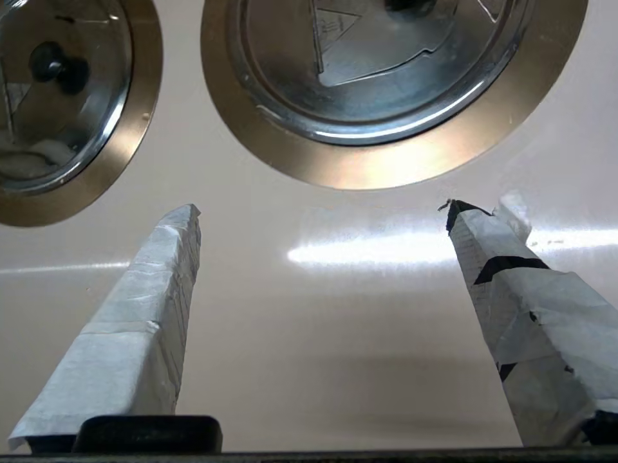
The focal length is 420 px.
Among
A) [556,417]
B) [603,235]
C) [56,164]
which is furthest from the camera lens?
[56,164]

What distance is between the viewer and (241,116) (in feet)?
1.143

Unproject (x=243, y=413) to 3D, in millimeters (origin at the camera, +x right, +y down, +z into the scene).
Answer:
(-52, 143, 324)

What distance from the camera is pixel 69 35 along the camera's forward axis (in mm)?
410

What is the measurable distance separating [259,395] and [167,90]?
0.280 m

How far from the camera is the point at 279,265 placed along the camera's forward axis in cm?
32.7

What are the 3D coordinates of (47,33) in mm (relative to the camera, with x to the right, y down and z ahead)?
(-272, -207, 419)

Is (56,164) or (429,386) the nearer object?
(429,386)

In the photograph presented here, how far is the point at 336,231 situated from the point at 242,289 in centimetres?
9.0

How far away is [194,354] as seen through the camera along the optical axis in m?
0.343

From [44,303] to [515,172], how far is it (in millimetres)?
435

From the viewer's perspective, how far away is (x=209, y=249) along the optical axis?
0.349 meters

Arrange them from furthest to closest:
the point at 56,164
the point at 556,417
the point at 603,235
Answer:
the point at 56,164 → the point at 603,235 → the point at 556,417

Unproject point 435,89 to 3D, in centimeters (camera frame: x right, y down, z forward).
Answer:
(8.9, -10.1, 29.7)

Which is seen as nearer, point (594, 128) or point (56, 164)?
point (594, 128)

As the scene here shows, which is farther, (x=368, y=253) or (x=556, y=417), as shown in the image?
(x=368, y=253)

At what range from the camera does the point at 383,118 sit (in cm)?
30.8

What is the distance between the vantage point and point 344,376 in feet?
0.992

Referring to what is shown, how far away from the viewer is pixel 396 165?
304mm

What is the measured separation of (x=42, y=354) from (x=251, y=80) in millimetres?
333

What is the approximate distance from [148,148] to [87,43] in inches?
5.24

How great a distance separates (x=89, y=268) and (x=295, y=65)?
10.49 inches

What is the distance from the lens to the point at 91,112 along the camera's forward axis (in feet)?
1.300
